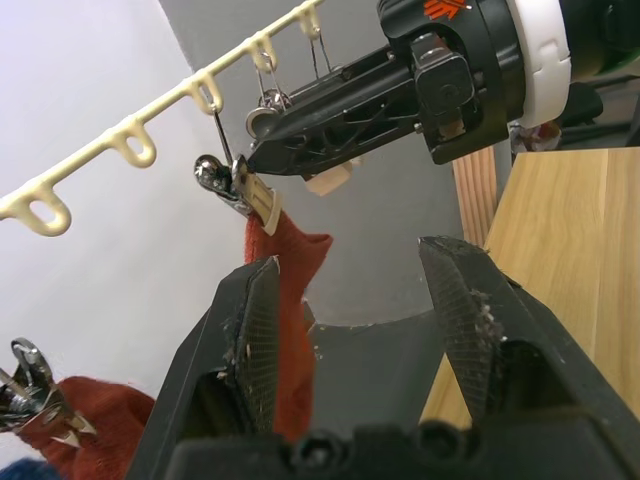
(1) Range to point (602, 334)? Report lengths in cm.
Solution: Approx. 27.9 centimeters
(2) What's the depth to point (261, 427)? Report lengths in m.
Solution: Approx. 0.073 meters
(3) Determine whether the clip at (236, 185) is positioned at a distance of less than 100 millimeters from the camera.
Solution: No
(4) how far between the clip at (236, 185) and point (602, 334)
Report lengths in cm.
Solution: Approx. 27.7 centimeters
